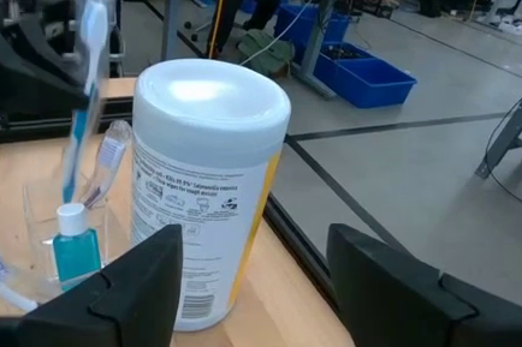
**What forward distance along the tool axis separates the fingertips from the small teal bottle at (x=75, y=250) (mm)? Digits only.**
177

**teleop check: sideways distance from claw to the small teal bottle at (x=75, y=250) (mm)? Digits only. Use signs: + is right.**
-127

